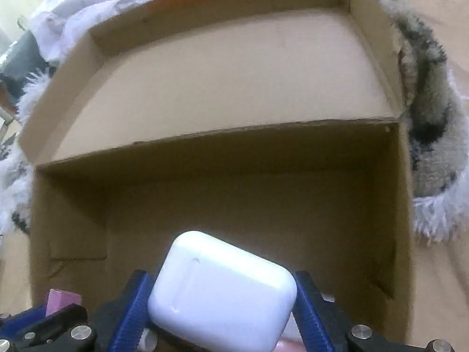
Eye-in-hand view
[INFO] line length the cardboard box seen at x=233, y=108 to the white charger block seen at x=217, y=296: 109mm.
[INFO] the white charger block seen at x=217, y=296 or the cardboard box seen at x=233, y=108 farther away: The cardboard box.
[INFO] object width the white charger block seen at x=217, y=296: 52mm.
